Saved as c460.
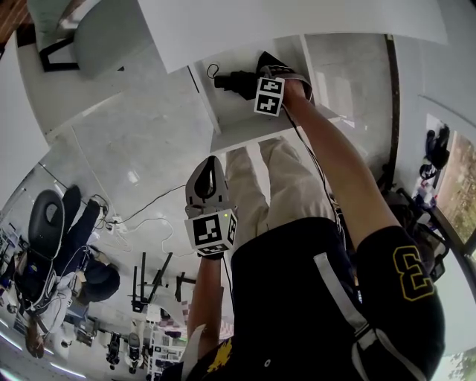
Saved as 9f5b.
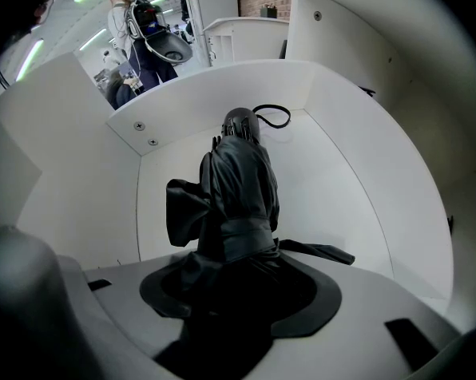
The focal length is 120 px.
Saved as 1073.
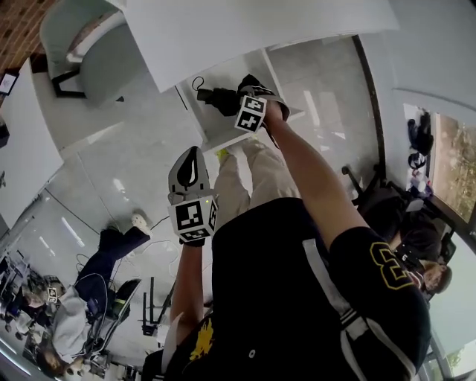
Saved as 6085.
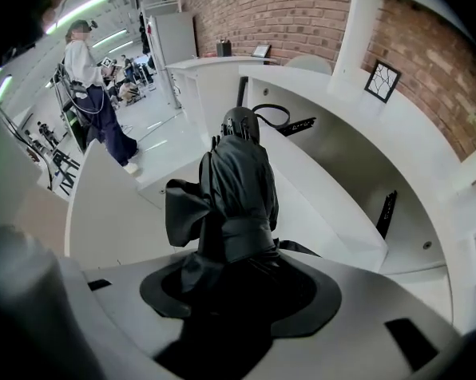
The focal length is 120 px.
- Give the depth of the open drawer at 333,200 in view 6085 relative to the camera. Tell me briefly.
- Depth: 18.0 cm.
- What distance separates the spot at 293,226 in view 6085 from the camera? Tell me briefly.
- 22.3 cm, roughly.
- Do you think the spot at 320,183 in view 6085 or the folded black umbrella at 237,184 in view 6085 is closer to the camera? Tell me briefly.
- That's the folded black umbrella at 237,184 in view 6085.
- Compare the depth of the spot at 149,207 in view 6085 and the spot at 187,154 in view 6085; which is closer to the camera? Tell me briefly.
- The closer one is the spot at 149,207 in view 6085.
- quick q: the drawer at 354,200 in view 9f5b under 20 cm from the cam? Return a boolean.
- True
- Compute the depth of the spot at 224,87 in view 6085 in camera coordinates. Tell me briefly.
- That's 58.8 cm.
